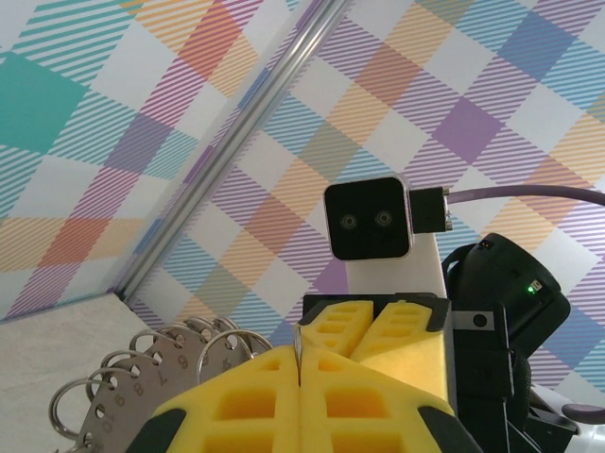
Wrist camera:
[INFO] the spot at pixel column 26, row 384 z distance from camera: 45 cm
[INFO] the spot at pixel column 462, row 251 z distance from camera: 26 cm
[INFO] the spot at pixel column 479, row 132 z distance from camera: 65 cm
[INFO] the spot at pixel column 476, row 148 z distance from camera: 65 cm
